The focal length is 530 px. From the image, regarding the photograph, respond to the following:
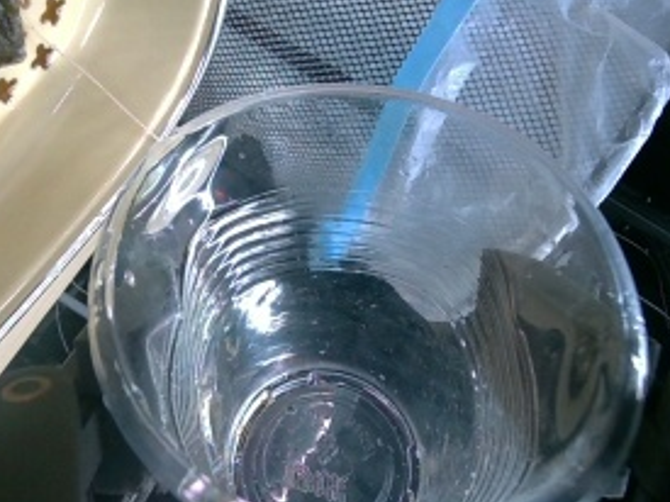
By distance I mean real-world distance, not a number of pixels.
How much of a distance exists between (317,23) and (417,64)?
0.173 ft

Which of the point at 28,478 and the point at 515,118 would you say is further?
the point at 515,118

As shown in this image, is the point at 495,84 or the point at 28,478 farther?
the point at 495,84

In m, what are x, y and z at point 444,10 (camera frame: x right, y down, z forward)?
(0.048, -0.106, 0.238)

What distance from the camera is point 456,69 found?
0.244 m

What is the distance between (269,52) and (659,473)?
9.62 inches

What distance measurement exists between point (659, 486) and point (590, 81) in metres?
0.208

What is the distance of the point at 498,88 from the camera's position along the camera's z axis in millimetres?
245

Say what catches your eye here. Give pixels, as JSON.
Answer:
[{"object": "clear plastic cup", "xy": [371, 325]}]

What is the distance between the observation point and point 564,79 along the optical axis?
0.784 ft

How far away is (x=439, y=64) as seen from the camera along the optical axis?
0.242 metres

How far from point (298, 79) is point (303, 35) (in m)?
0.021

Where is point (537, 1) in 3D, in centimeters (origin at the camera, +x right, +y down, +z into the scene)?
(8.6, -10.8, 23.5)

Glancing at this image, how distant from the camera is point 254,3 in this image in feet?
0.838

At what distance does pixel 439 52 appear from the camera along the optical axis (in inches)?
9.46

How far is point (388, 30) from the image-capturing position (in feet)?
0.814

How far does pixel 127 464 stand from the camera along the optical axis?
0.071 metres
